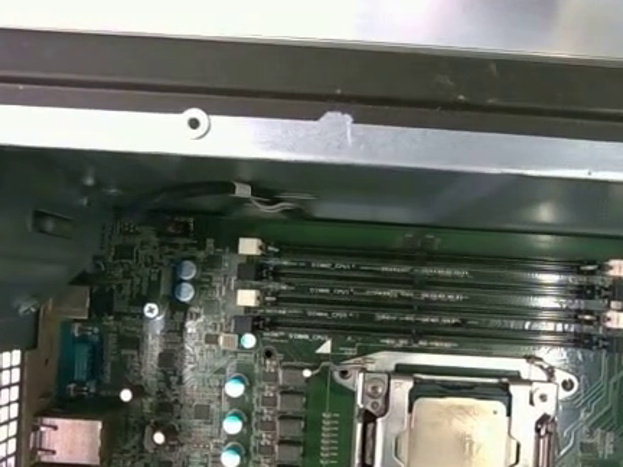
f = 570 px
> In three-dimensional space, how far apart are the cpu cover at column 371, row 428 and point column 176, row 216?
Around 119 mm.
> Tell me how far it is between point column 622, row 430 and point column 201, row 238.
Just about 195 mm.
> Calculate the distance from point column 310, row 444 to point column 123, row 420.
Best guess: 78 mm.
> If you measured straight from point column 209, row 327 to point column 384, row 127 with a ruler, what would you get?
Roughly 165 mm in a straight line.
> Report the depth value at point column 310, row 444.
I'd say 233 mm.
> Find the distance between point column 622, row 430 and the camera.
That's 231 mm.
